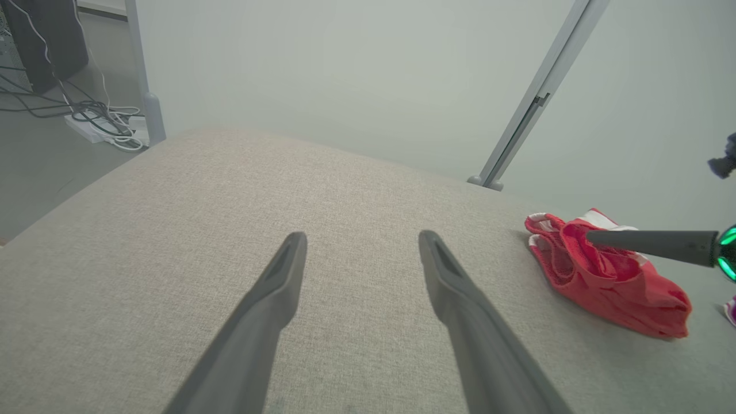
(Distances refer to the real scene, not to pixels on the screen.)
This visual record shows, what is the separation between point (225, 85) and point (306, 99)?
0.209 m

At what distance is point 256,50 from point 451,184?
1.816ft

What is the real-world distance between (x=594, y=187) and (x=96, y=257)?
3.616 ft

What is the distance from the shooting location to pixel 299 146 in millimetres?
454

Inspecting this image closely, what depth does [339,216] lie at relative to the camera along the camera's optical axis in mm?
316

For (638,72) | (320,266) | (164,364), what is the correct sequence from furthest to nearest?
(638,72)
(320,266)
(164,364)

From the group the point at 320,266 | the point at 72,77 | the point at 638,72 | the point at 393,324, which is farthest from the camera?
the point at 72,77

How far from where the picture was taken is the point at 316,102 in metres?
0.726

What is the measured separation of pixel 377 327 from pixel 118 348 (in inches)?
6.77

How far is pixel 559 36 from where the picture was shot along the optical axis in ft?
2.005

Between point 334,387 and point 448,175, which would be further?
point 448,175

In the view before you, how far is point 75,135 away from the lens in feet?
3.154

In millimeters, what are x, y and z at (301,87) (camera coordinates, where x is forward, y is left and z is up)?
(707, 161, 281)

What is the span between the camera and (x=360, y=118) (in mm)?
746

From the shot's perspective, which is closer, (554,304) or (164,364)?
(164,364)

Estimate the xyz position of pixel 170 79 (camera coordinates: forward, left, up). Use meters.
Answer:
(0.711, 0.498, 0.309)

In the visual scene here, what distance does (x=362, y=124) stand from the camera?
755mm

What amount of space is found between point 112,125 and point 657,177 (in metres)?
1.815

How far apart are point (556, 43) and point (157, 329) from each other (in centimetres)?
84.1

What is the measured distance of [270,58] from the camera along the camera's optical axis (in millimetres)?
670

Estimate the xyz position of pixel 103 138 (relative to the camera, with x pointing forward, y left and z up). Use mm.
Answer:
(966, 921, 217)

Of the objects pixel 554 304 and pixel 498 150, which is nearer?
pixel 554 304

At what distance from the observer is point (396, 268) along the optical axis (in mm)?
271
